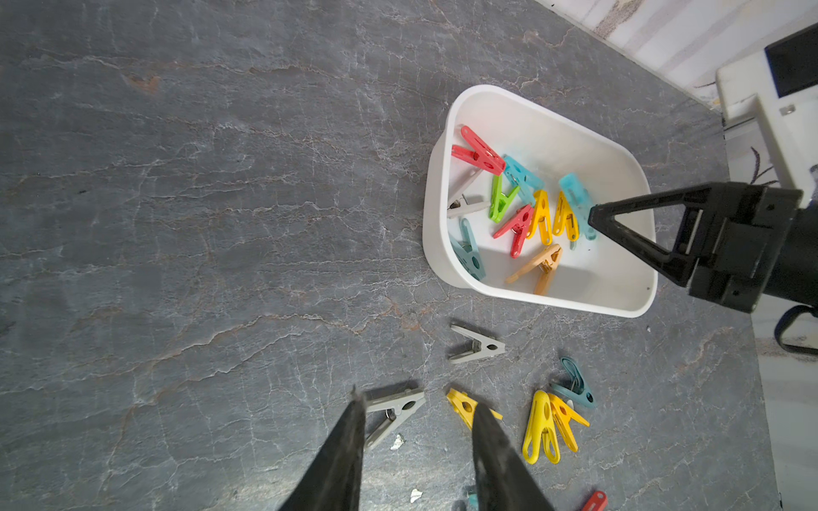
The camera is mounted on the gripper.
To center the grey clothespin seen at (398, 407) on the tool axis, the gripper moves 1.3 centimeters to the left and 11.1 centimeters down.
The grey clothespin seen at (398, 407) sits 13.9 centimeters from the gripper's fingertips.
